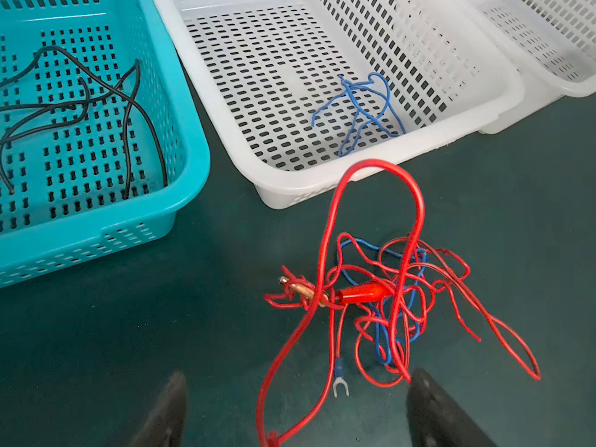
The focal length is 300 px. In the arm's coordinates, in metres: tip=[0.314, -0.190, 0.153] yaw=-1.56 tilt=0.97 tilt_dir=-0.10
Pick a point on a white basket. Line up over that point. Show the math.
White basket: at (275, 25)
Where the gripper would land: (262, 392)
Gap right in the image ≈ -0.001 m
Gap up in the image ≈ 0.387 m
Image right, in the arm's axes = (cos(yaw), sin(yaw)) = (cos(-1.56), sin(-1.56)) = (0.011, -1.000)
Image up, in the arm's axes = (-sin(yaw), cos(yaw)) = (1.000, 0.011)
Move = gap right × image right + gap up × image up = -0.001 × (0.011, -1.000) + 0.387 × (1.000, 0.011) = (0.387, 0.005) m
New position = tip + move = (0.314, -0.190) + (0.387, 0.005) = (0.701, -0.185) m
Length of the move = √(0.387² + 0.005²) = 0.387 m
Lined up before the move (within 0.02 m)? 0.387 ≥ 0.02, so no
